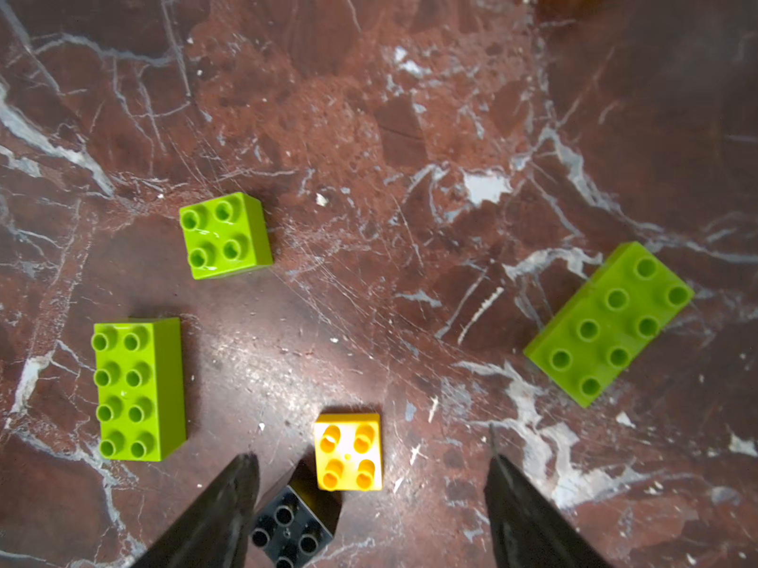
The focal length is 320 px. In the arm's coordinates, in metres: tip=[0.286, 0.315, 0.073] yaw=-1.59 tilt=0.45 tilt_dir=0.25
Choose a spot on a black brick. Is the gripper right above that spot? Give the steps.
Black brick: at (292, 534)
Going straight down, the gripper lands at: (387, 388)
Offset right in the picture ~ -0.043 m
Offset up in the picture ~ -0.061 m
Picture right, in the arm's axes = (cos(yaw), sin(yaw)) = (cos(-1.59), sin(-1.59)) = (-0.019, -1.000)
Picture up, in the arm's axes = (-sin(yaw), cos(yaw)) = (1.000, -0.019)
Move = offset right * picture right + offset up * picture up = -0.043 * (-0.019, -1.000) + (-0.061) * (1.000, -0.019) = (-0.060, 0.044) m
New position = tip + move = (0.286, 0.315) + (-0.060, 0.044) = (0.226, 0.359) m
Distance to move = sqrt((-0.060)**2 + 0.044**2) = 0.074 m
Lined up (within 0.02 m)? 0.074 >= 0.02, so no
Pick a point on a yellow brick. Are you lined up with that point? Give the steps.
Yellow brick: at (347, 451)
Going straight down, the gripper lands at: (387, 388)
Offset right in the picture ~ -0.018 m
Offset up in the picture ~ -0.026 m
Picture right, in the arm's axes = (cos(yaw), sin(yaw)) = (cos(-1.59), sin(-1.59)) = (-0.019, -1.000)
Picture up, in the arm's axes = (-sin(yaw), cos(yaw)) = (1.000, -0.019)
Move = offset right * picture right + offset up * picture up = -0.018 * (-0.019, -1.000) + (-0.026) * (1.000, -0.019) = (-0.026, 0.018) m
New position = tip + move = (0.286, 0.315) + (-0.026, 0.018) = (0.260, 0.333) m
Distance to move = sqrt((-0.026)**2 + 0.018**2) = 0.032 m
Lined up (within 0.02 m)? 0.032 >= 0.02, so no
